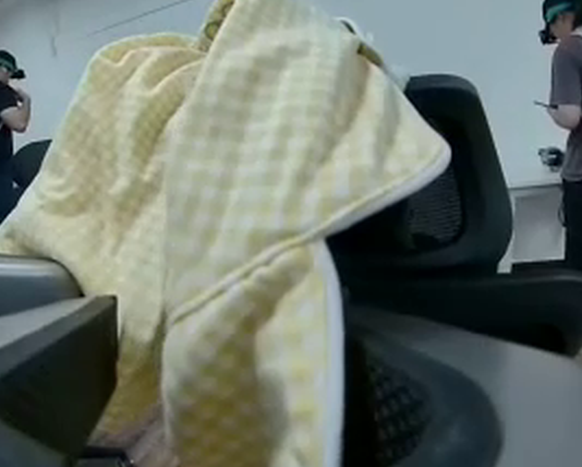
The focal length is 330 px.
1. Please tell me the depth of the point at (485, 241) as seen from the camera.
Approximately 24.5cm.
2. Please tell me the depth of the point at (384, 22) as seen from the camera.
Approximately 168.4cm.
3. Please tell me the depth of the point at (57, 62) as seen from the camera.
Approximately 230.3cm.
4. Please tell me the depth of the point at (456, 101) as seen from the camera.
Approximately 18.3cm.
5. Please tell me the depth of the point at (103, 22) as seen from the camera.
Approximately 206.4cm.
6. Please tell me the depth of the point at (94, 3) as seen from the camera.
Approximately 201.5cm.
